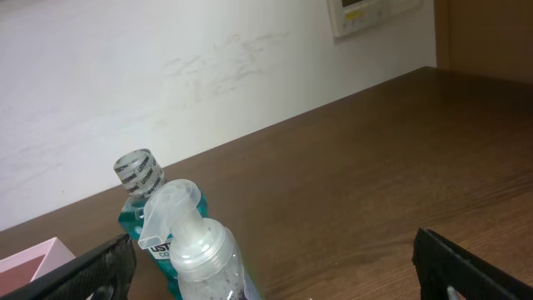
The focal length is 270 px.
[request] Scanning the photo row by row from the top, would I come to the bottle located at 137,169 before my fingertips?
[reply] yes
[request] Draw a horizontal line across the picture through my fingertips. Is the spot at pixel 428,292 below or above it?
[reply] below
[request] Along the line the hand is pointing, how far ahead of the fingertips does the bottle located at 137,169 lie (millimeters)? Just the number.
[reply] 116
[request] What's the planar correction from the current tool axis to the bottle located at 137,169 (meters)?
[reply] left 0.101 / down 0.033
